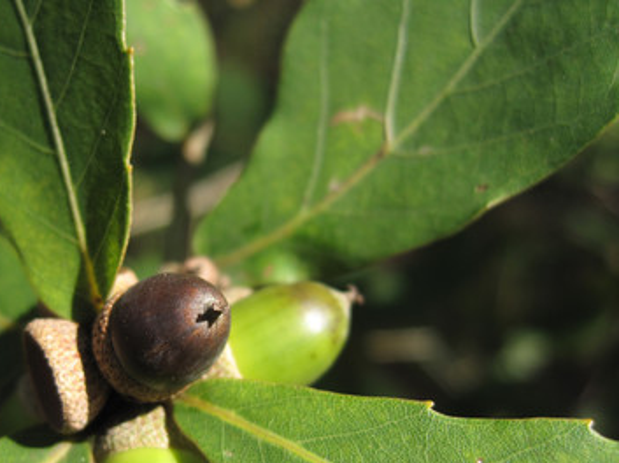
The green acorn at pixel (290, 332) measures 1 cm across.
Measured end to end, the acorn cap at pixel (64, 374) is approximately 1 cm.
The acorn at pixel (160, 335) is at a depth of 10 cm.
